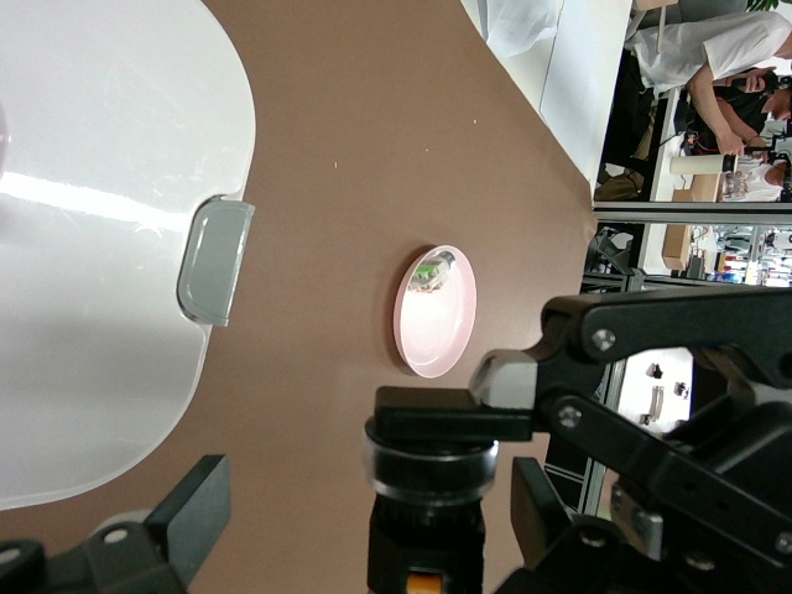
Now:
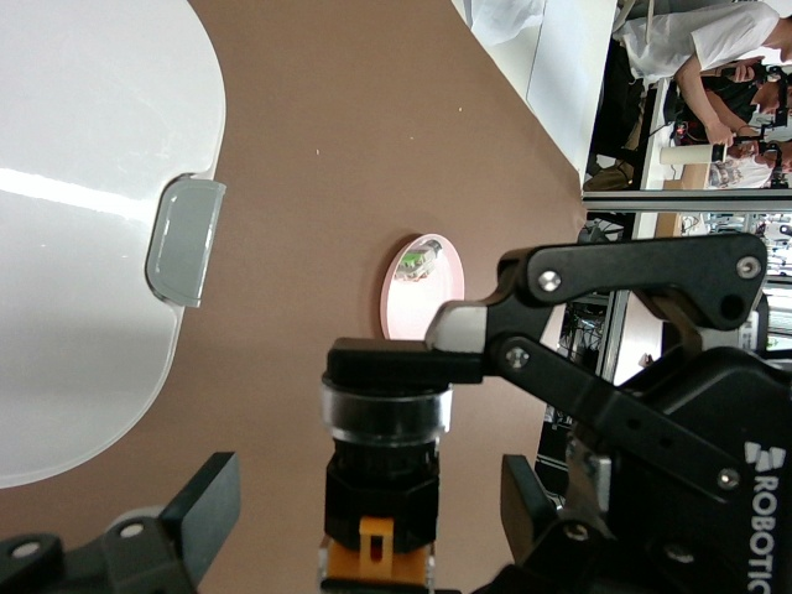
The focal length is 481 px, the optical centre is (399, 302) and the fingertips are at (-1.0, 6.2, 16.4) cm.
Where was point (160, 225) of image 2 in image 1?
[191, 248]
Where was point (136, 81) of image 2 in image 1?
[173, 106]
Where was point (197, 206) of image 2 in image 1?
[227, 227]
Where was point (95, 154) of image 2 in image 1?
[133, 177]
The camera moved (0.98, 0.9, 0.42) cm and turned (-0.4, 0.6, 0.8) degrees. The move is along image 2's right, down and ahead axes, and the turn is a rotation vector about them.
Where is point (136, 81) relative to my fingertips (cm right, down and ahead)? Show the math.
Match in image 1: (173, 106)
Lens distortion: small
With the camera's turn undone = (173, 106) rotated by (0.4, -0.6, -0.8) degrees = (163, 104)
Shift in x = 163 - 136 = 27 px
Pixels from centre = 163 - 399 = -236 px
Depth = (focal length * move right - pixels from centre * move ahead) / shift = (481 * 0.98 - (-236) * 0.42) / 27 = (471.38 - (-99.12)) / 27 = 570.5 / 27 = 21.1 cm
Right of the camera ≈ -11.7 cm
Down from the camera ≈ -9.8 cm
From the fingertips = (right, down, depth) - fingertips = (-11.7, -9.8, 21.1) - (-1.0, 6.2, 16.4) = (-10.7, -16.0, 4.7) cm
Between the fingers? no
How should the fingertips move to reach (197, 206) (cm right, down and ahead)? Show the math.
Match in image 1: (227, 227)
Lens distortion: small
With the camera's turn undone = (227, 227) rotated by (0.4, -0.6, -0.8) degrees = (220, 226)
Shift in x = 220 - 197 = 23 px
Pixels from centre = 220 - 399 = -179 px
Depth = (focal length * move right - pixels from centre * move ahead) / shift = (481 * 0.98 - (-179) * 0.42) / 23 = (471.38 - (-75.18)) / 23 = 546.56 / 23 = 23.8 cm
Right of the camera = (x - centre x) * depth / focal length = (197 - 399) * 23.8 / 481 = -10.0 cm
Down from the camera = (y - centre y) * depth / focal length = (206 - 302) * 23.8 / 481 = -4.8 cm
From the fingertips = (right, down, depth) - fingertips = (-10.0, -4.8, 23.8) - (-1.0, 6.2, 16.4) = (-9.0, -11.0, 7.4) cm
Between the fingers? no
